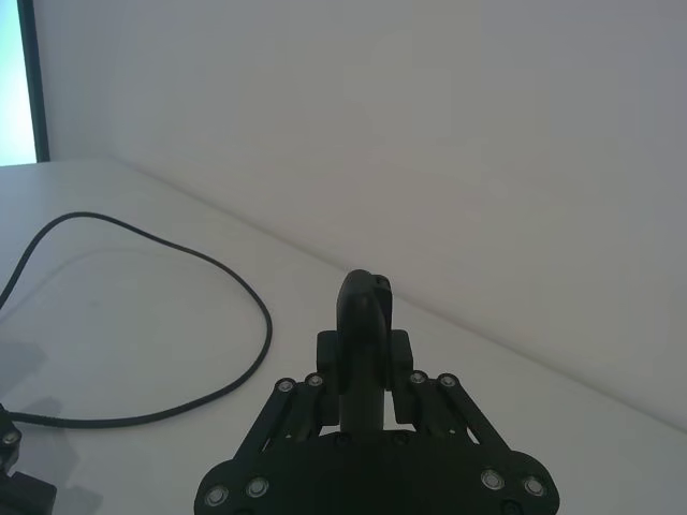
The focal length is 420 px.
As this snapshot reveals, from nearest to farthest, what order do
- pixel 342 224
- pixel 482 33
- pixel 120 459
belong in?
1. pixel 120 459
2. pixel 482 33
3. pixel 342 224

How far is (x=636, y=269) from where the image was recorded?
37.6 cm

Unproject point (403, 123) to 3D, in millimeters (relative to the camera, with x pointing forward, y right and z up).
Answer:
(446, 66, 142)

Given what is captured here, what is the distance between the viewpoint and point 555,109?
37.0 cm

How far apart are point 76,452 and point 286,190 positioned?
37.5cm

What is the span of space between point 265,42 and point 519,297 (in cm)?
41.0

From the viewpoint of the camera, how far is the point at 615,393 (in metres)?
0.420

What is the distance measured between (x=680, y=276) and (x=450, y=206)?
20.9 cm

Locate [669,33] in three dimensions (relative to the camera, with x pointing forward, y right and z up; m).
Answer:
(0.318, 0.249, 0.170)

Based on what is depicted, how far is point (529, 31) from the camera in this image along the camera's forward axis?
1.186 ft

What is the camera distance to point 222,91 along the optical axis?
0.559m

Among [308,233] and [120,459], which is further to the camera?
[308,233]

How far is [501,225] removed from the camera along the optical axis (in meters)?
0.427

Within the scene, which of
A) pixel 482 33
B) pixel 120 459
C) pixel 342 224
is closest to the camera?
pixel 120 459

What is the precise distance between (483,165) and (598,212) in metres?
0.111

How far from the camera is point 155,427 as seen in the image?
0.928 ft

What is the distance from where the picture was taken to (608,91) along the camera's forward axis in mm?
347

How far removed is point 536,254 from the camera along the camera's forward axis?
0.419 meters

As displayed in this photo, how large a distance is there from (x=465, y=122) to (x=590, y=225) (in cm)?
15.1

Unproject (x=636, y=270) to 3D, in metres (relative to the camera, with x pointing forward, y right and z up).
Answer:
(0.376, 0.265, -0.012)

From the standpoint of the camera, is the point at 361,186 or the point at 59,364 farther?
the point at 361,186

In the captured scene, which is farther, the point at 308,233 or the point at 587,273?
the point at 308,233

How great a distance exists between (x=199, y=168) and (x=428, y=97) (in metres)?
0.366
